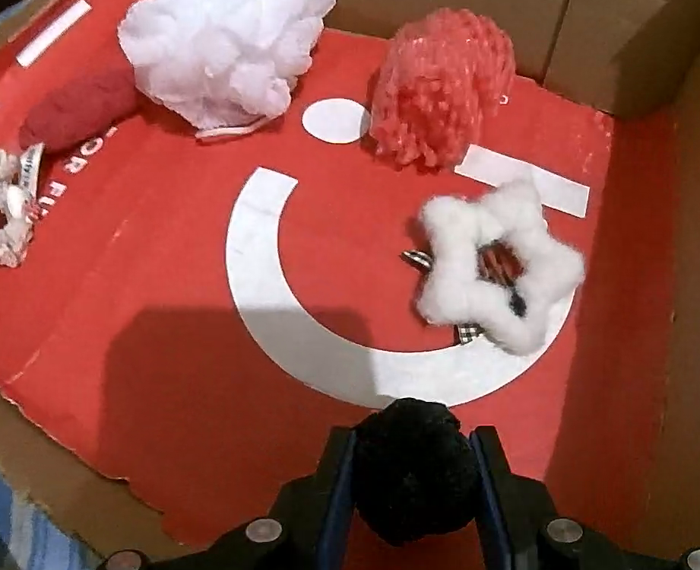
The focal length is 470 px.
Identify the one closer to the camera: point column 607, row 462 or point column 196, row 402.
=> point column 607, row 462
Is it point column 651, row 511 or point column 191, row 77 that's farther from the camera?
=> point column 191, row 77
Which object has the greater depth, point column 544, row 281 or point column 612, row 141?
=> point column 612, row 141
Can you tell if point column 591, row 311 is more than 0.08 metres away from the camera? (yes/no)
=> yes
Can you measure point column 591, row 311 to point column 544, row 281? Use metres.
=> 0.025 metres
